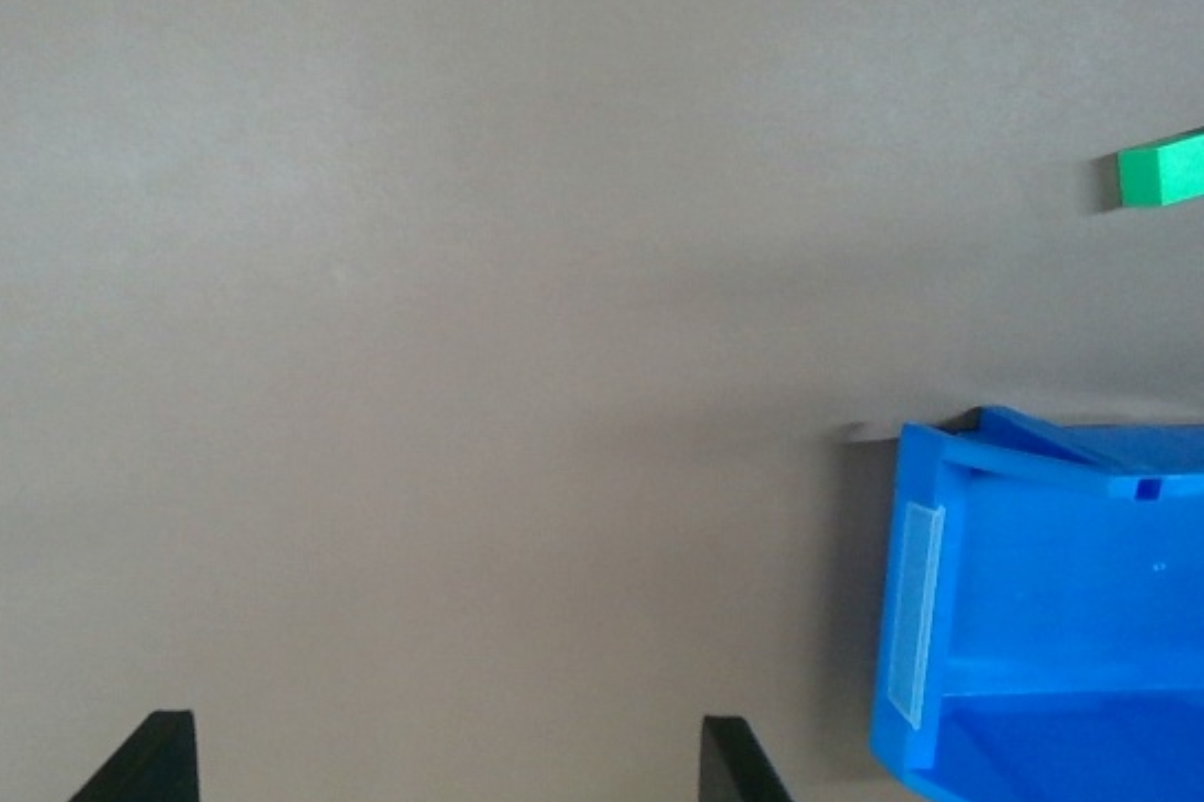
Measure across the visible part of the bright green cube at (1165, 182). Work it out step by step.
Physical size ≈ 3.9 cm
Endpoints: (1157, 142), (1170, 205)
Size in pixels = sqrt((1170 - 1157)^2 + (205 - 142)^2) = 64 px
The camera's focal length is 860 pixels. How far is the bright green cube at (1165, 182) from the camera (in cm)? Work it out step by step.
Depth = focal length * physical size / size in pixels = 860 * 3.9 / 64 = 52.4 cm
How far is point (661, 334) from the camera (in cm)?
56.8
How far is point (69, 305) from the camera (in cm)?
56.8
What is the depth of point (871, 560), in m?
0.603
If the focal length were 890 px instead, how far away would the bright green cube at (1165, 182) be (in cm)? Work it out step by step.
Depth = focal length * physical size / size in pixels = 890 * 3.9 / 64 = 54.2 cm
